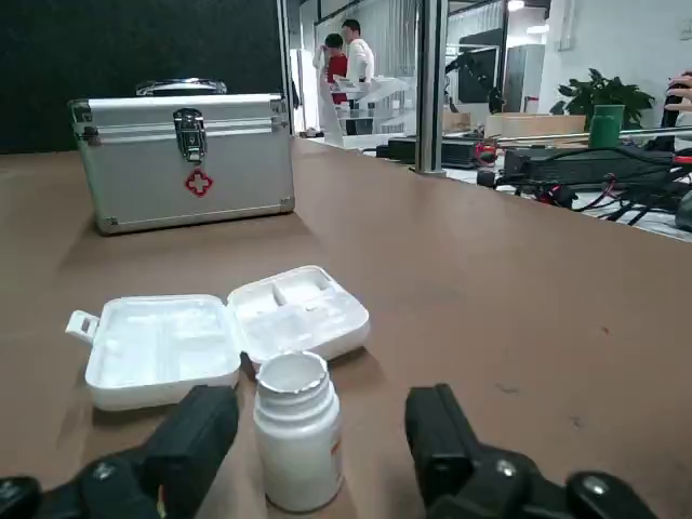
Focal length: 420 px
What's farther from the viewpoint: the box located at (x=227, y=334) or the worktop located at (x=487, y=280)?
worktop
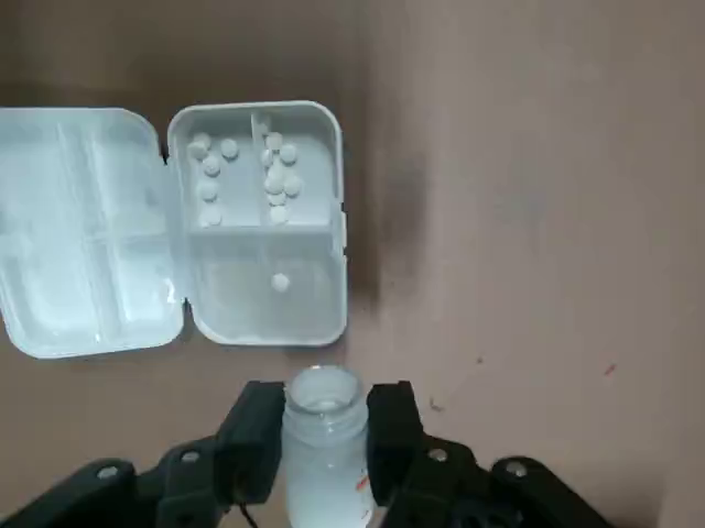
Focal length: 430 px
What's farther from the viewpoint: the open medicine bottle located at (x=318, y=466) or the open medicine box located at (x=226, y=315)?
open medicine box
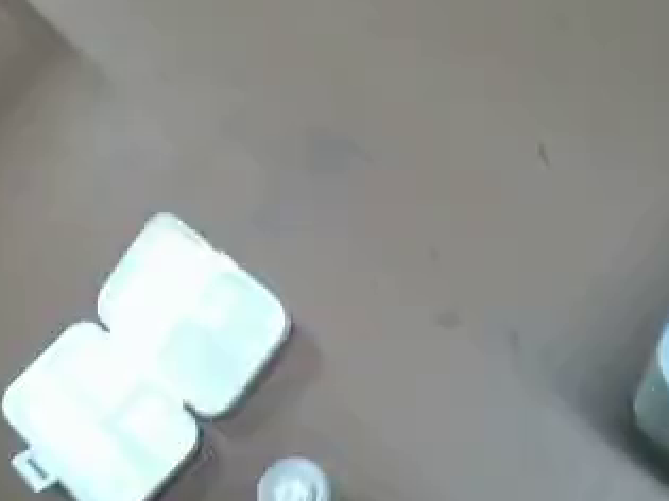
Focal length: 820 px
What's farther from the viewpoint: the white medicine box located at (x=145, y=372) or the small medicine bottle located at (x=296, y=491)?
white medicine box
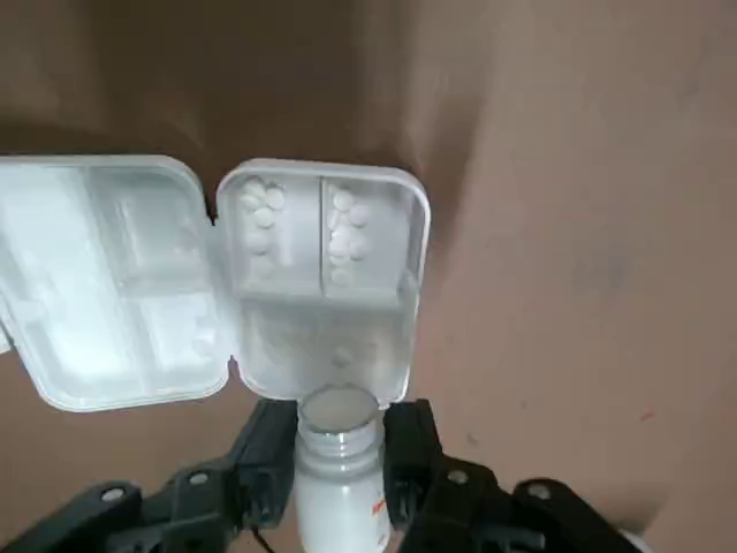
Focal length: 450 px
What's farther from the viewpoint: point (x=519, y=58) or the white medicine bottle located at (x=336, y=483)?
point (x=519, y=58)
